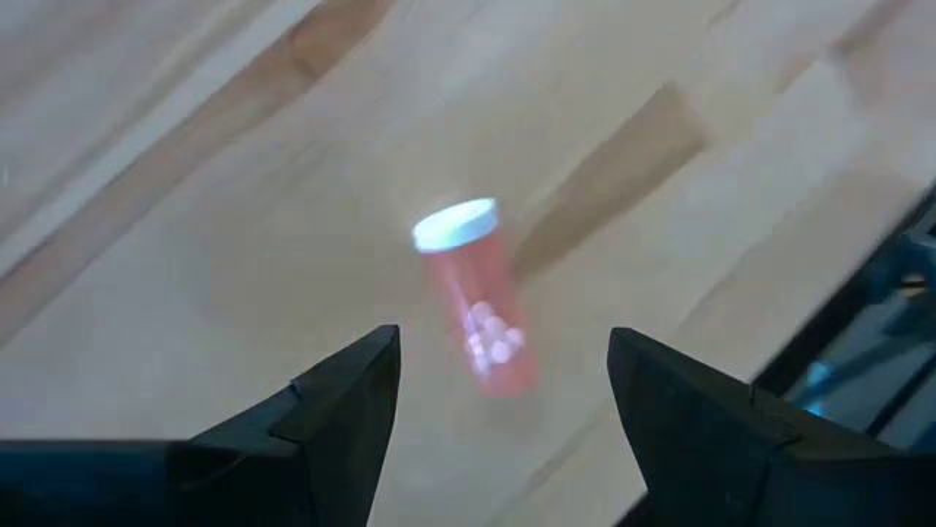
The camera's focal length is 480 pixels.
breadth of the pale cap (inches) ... 0.6
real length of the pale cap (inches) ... 1.2
